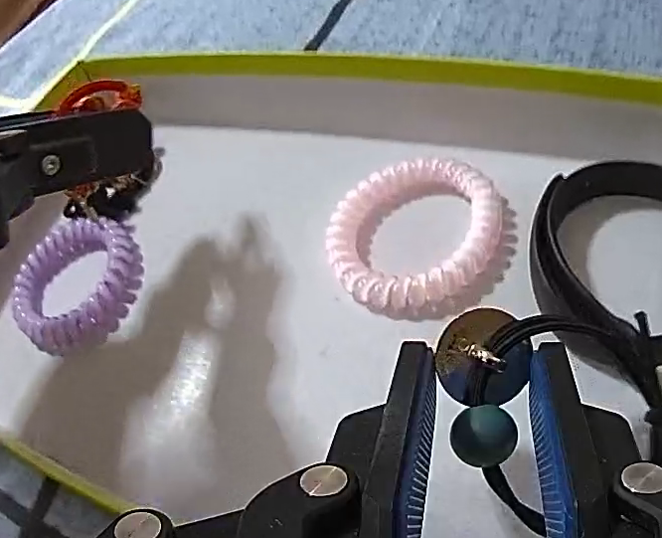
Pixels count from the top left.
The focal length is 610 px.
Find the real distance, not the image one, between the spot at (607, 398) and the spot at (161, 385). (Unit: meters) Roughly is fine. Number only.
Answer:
0.12
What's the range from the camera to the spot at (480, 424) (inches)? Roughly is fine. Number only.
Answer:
5
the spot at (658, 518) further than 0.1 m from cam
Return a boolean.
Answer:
false
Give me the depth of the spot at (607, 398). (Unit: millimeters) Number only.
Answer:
136
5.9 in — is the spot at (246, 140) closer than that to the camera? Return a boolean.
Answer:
false
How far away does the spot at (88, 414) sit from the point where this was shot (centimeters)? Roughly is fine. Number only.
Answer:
18
